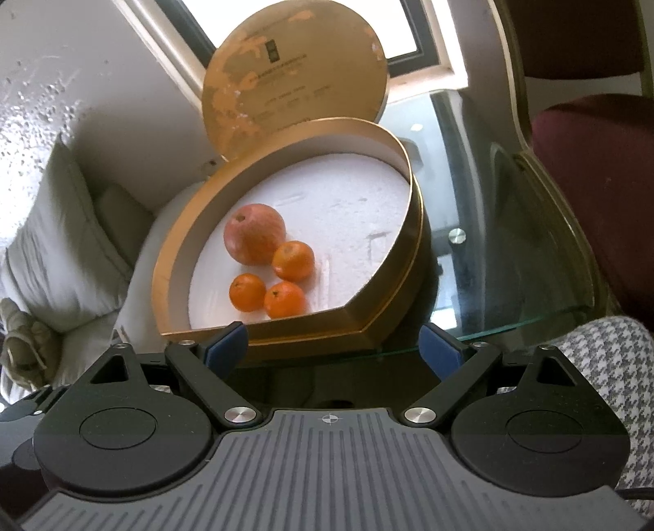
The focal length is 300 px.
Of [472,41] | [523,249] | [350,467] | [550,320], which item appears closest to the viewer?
[350,467]

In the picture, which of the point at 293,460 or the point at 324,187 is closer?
the point at 293,460

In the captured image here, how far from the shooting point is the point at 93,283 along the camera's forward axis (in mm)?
564

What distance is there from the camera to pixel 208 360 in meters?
0.09

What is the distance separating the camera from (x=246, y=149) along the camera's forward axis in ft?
1.47

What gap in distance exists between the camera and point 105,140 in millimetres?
557

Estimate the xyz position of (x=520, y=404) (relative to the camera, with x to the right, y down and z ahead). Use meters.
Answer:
(0.043, 0.033, 0.056)

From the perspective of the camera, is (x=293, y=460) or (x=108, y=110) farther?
(x=108, y=110)

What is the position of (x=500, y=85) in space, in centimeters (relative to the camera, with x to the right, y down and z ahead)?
(27.3, -29.1, 38.7)

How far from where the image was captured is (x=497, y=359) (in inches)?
3.13

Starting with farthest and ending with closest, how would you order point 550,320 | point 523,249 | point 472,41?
point 472,41
point 523,249
point 550,320

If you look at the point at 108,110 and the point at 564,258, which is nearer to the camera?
the point at 564,258

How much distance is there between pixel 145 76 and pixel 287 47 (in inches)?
12.33

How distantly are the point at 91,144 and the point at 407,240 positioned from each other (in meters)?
0.81

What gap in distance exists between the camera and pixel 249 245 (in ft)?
1.16

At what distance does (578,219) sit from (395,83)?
47.4 centimetres

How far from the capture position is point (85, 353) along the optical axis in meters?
0.67

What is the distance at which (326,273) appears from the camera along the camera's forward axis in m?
0.34

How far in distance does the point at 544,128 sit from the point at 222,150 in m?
0.55

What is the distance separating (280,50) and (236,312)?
1.403 feet

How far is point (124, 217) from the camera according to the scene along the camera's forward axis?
667mm

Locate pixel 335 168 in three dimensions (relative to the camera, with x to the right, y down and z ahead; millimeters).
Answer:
(1, -136, 426)

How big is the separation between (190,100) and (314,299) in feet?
1.65
